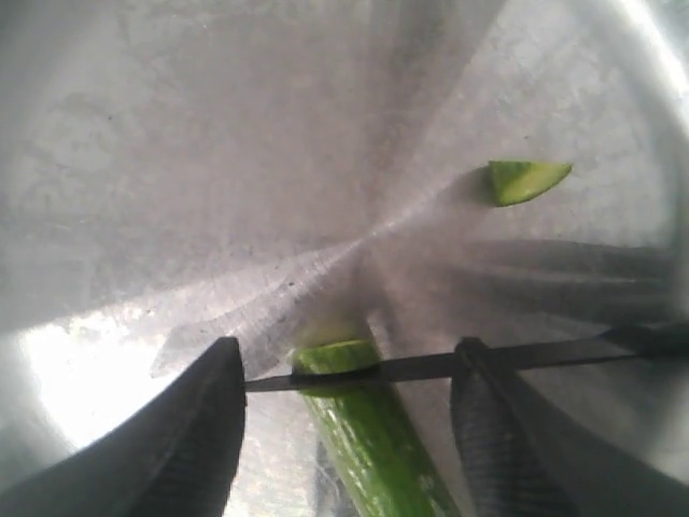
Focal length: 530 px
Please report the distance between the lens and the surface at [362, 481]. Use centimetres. 14.2 cm
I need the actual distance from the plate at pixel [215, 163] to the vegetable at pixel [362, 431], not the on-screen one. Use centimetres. 8.9 cm
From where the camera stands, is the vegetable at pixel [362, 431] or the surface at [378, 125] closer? The vegetable at pixel [362, 431]
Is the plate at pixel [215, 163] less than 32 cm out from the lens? Yes
